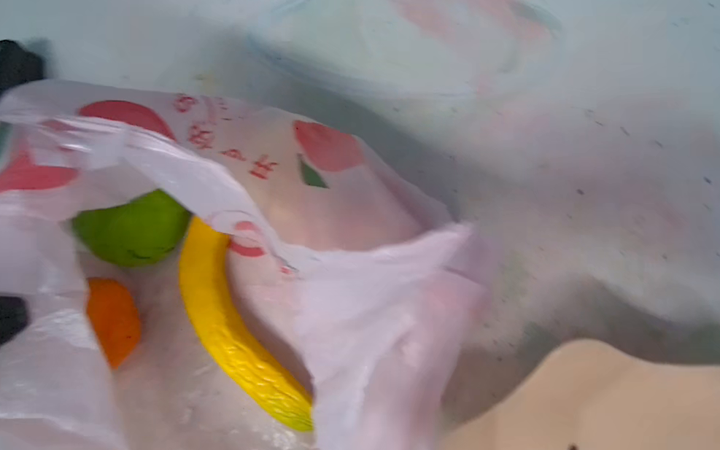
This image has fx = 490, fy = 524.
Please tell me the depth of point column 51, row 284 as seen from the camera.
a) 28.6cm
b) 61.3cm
a) 28.6cm

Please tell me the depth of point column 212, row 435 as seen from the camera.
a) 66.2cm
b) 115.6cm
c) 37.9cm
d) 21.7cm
c) 37.9cm

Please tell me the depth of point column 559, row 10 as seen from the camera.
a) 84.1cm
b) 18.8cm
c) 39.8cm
c) 39.8cm

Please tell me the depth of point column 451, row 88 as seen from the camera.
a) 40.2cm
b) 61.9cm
a) 40.2cm

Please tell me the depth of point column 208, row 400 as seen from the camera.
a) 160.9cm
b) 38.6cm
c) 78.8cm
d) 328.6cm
b) 38.6cm

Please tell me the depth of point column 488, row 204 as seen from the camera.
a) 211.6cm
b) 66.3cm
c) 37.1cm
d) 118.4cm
c) 37.1cm

